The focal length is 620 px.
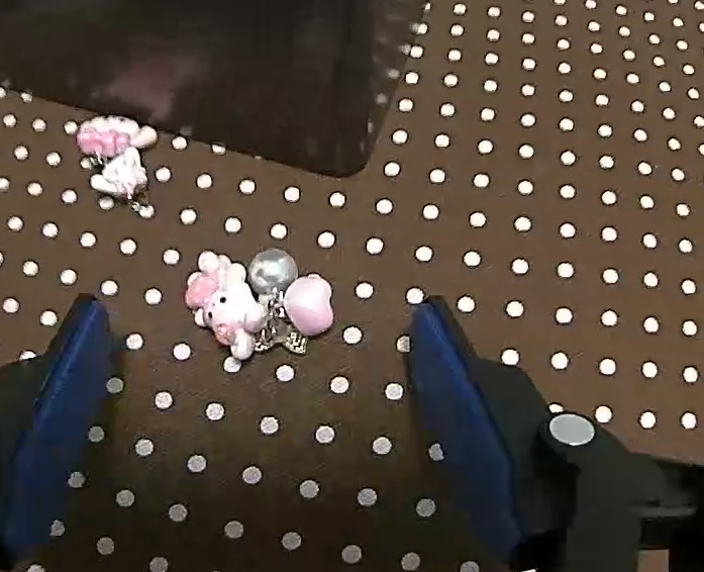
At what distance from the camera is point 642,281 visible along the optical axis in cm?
14.8

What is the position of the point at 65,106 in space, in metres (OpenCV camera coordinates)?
(-0.088, -0.053, 0.172)

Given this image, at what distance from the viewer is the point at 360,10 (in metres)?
0.117

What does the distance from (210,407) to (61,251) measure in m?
0.059

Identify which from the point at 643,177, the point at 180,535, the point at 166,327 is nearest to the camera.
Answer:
the point at 180,535

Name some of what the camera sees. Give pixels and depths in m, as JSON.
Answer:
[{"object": "pink charm", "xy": [254, 306], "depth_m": 0.137}]

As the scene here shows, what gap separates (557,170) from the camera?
16.3 cm

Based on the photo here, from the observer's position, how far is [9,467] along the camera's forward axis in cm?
7.0

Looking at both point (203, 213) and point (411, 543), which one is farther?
point (203, 213)

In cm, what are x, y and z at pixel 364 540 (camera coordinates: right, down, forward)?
(0.4, 5.2, 12.0)

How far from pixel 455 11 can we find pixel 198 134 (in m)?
0.098

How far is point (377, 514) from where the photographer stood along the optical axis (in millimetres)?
123

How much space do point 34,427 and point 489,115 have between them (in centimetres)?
14.5

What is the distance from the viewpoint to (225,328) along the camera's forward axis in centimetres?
13.5

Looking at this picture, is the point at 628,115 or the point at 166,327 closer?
the point at 166,327

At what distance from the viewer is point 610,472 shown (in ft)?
0.245

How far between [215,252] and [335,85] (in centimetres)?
5.0

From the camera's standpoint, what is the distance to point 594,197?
0.160 metres
